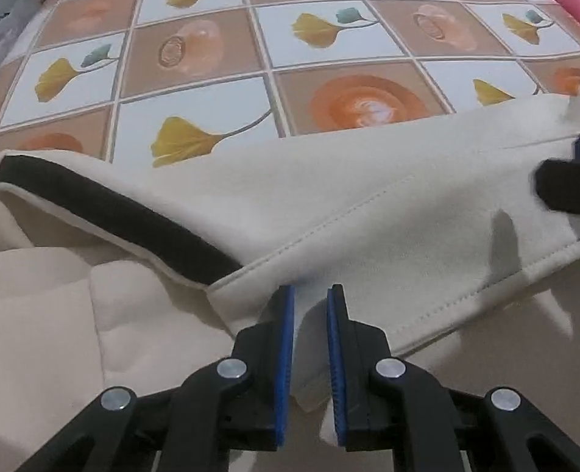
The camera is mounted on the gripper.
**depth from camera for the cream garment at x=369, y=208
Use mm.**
about 125 mm

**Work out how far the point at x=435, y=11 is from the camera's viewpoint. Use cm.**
about 26.4 cm

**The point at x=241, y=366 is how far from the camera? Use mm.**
about 82 mm

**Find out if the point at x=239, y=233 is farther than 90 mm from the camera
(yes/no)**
yes

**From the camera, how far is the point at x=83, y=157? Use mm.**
about 131 mm

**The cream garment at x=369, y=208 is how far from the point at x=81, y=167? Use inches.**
about 4.3 in

